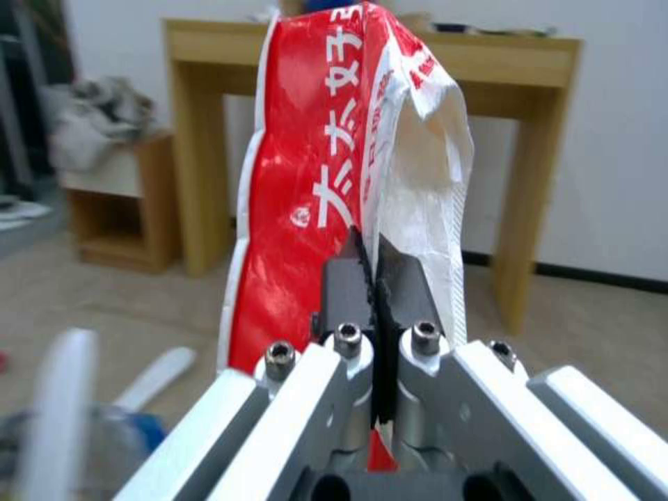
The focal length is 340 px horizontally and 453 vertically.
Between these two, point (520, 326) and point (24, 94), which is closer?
point (520, 326)

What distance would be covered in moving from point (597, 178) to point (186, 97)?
5.599 feet

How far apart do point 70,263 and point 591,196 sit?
7.842 ft

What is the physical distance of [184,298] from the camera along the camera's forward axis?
54.89 inches

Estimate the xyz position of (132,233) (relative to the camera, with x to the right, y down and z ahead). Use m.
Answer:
(-0.993, -0.062, 1.661)

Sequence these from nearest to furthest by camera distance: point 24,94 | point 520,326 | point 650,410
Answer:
point 650,410 < point 520,326 < point 24,94

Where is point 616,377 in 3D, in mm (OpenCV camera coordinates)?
(966, 327, 1149)

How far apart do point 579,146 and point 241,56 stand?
1.408 metres

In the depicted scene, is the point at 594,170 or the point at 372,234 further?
the point at 594,170

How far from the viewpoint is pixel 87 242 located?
1.569 metres

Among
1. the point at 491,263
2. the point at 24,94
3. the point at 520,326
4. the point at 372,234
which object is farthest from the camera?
the point at 24,94

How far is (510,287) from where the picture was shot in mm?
1401

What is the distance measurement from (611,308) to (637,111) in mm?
613

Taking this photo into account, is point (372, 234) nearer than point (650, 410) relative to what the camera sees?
Yes

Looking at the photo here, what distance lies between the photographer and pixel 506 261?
1450mm

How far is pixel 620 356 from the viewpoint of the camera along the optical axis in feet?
4.018

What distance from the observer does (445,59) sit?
42.34 inches

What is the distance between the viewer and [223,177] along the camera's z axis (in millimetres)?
1522

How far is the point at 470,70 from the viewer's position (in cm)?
107.8

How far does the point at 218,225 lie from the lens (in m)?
1.521

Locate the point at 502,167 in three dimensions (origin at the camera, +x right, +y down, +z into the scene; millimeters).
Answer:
(768, -283, 1538)

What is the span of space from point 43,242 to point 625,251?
2818 mm

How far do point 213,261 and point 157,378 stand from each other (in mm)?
537
